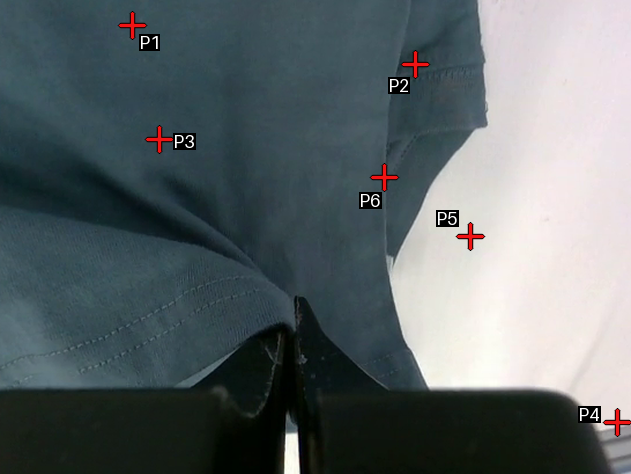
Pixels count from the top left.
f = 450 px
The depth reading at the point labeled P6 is 194 millimeters.
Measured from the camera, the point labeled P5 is 229 millimeters away.
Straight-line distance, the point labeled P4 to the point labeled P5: 278 millimeters.
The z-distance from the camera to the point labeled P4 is 382 millimeters.
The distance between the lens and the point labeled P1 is 136 millimeters.
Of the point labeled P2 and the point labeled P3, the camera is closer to the point labeled P3.
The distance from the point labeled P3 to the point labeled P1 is 36 millimeters.
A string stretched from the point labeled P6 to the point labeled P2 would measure 45 millimeters.
